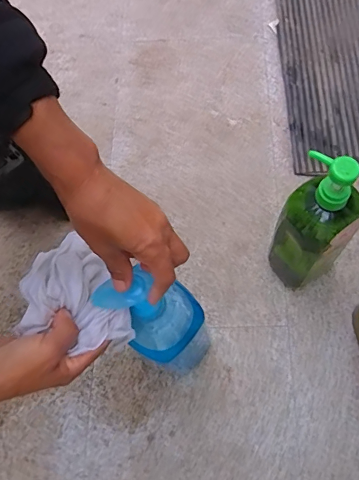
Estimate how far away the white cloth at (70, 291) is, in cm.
37.4
